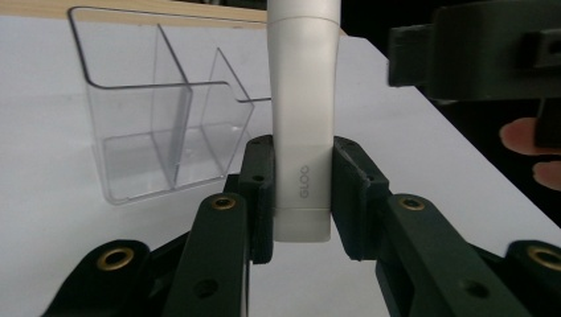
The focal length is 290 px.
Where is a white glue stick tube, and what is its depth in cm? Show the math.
Location: (302, 20)
Endpoints: (274, 120), (332, 120)
Span in the image = 332 - 274 = 58 px
True span ≈ 1.7 cm
Distance from the camera = focal length × true span / span in the image = 290 × 1.7 / 58 = 8.5 cm
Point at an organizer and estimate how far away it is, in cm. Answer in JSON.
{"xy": [170, 122], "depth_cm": 15.2}
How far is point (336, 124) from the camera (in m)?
0.33
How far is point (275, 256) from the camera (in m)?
0.21
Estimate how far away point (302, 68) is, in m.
0.08
